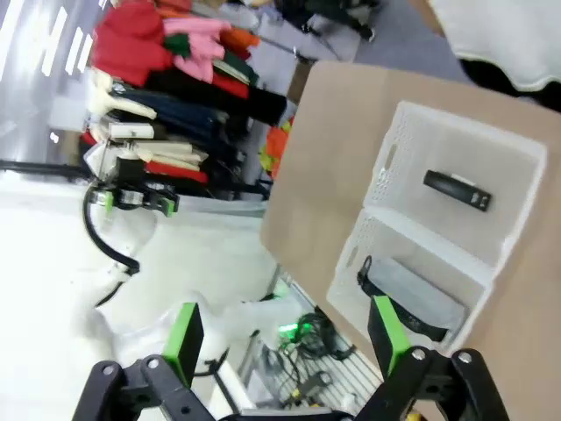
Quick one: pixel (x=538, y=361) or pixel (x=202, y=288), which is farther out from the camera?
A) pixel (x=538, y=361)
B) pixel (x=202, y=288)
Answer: B
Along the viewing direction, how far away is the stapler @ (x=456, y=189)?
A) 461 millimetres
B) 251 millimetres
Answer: A
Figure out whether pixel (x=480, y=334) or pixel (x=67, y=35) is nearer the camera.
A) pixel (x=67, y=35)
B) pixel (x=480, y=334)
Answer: B
